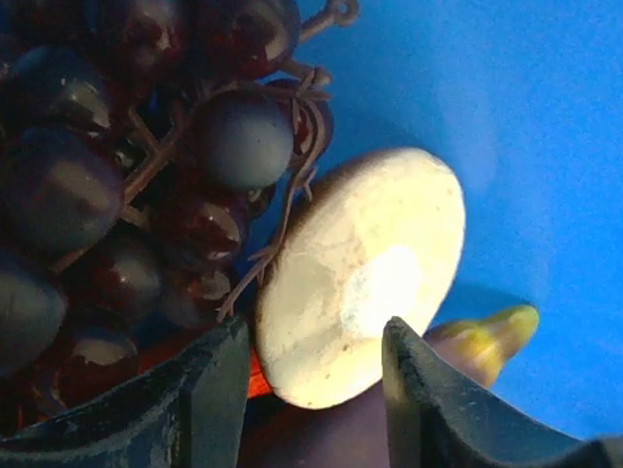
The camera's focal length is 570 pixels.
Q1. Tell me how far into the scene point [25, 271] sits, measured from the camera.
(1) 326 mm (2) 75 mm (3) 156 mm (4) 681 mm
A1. 2

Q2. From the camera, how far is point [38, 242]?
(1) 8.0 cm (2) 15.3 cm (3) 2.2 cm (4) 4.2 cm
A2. 1

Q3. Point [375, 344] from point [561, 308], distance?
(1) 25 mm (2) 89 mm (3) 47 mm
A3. 2

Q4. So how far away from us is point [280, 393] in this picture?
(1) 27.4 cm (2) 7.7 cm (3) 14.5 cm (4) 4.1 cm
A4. 3

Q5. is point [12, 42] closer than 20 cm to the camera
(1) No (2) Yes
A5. 2

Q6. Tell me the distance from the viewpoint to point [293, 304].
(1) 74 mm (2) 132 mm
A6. 2

